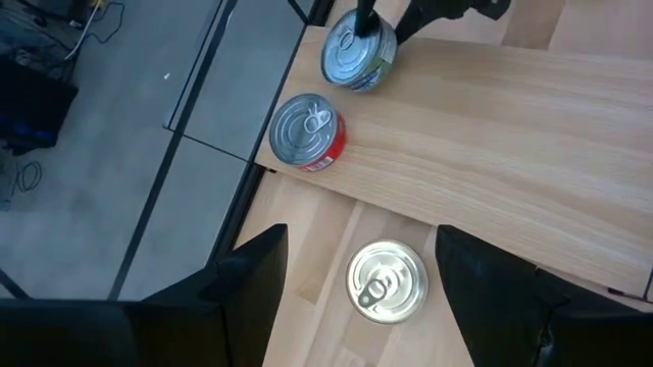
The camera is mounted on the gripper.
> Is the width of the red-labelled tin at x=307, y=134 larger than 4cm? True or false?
true
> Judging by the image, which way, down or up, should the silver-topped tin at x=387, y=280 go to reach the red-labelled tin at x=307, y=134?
up
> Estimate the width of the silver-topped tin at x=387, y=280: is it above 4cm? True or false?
true
